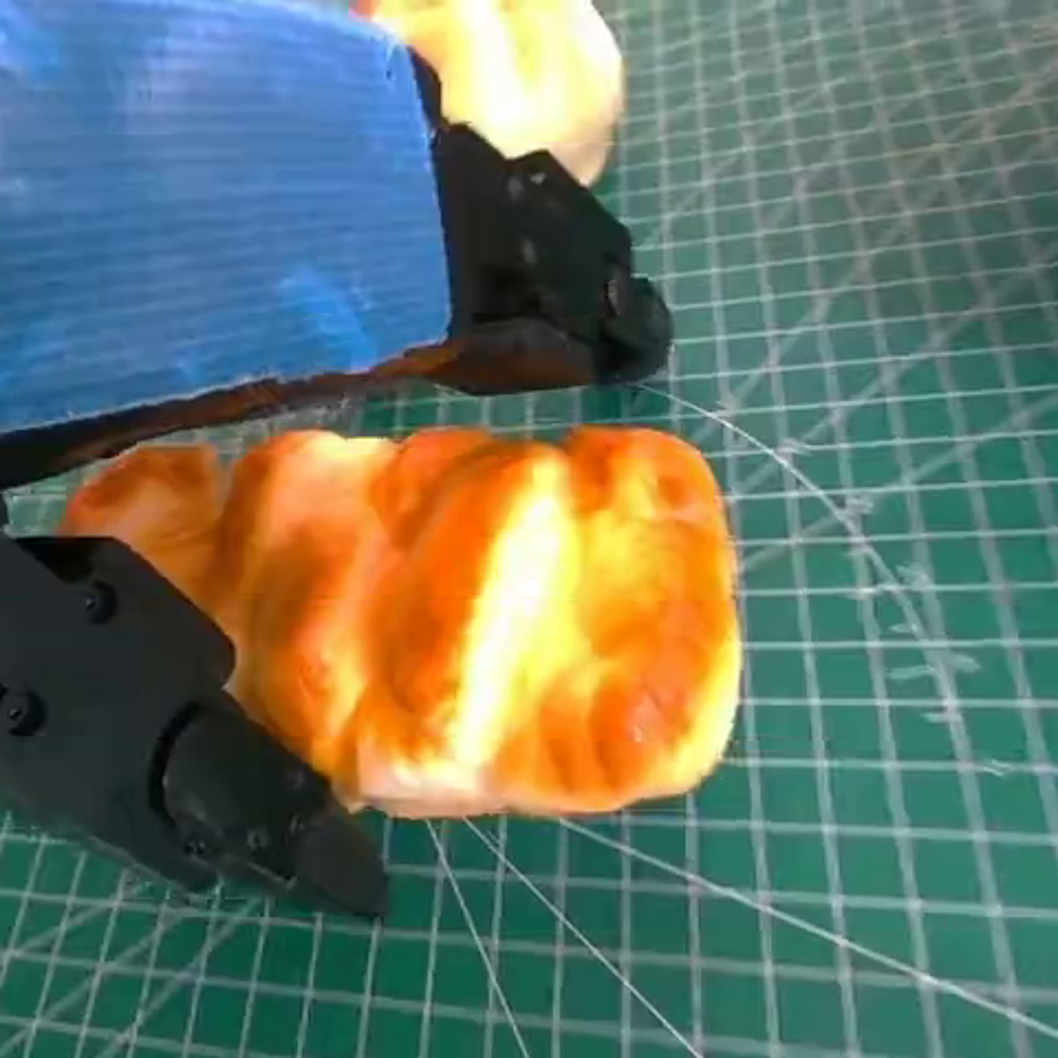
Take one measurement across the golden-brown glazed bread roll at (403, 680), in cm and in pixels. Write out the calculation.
True span: about 5.4 cm
Endpoints: (397, 443), (407, 815)
Span in the image = sqrt((407 - 397)^2 + (815 - 443)^2) = 372 px
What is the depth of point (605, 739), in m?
0.106
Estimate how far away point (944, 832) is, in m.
0.123
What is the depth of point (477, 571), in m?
0.111
